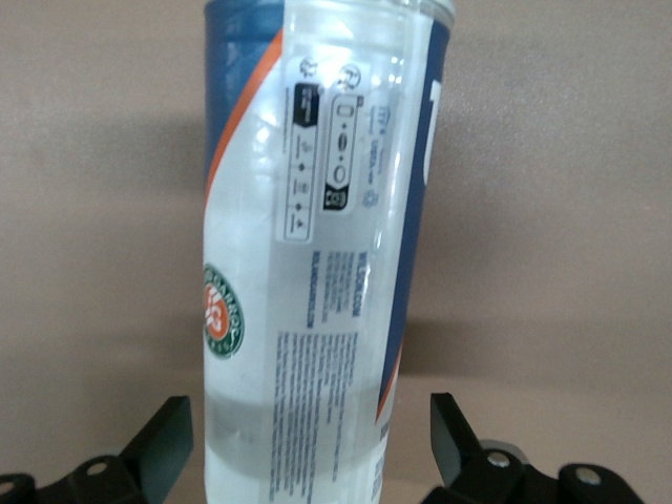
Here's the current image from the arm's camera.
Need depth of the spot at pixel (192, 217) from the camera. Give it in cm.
~18.5 centimeters.
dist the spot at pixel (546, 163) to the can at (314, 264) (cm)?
~11.3 centimeters.
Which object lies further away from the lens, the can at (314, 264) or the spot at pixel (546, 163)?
The spot at pixel (546, 163).
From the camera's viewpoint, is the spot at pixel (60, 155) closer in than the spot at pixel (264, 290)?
No.
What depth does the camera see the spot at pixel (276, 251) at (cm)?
~10.4 centimeters.
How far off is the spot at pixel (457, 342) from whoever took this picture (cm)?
~18.8 centimeters.
